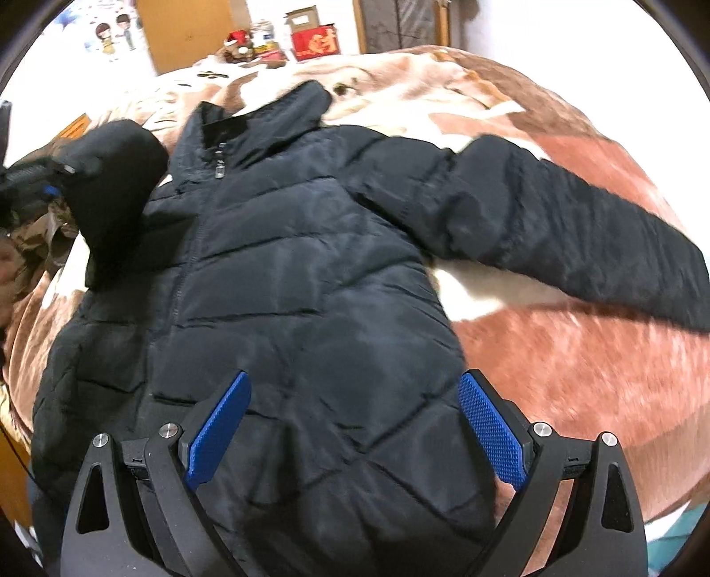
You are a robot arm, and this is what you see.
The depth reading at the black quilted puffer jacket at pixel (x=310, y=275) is 0.207 m.
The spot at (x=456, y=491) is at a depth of 0.105 m.
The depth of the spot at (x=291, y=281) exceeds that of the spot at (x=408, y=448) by 0.085 m.
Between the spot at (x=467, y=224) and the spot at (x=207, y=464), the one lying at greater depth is the spot at (x=467, y=224).
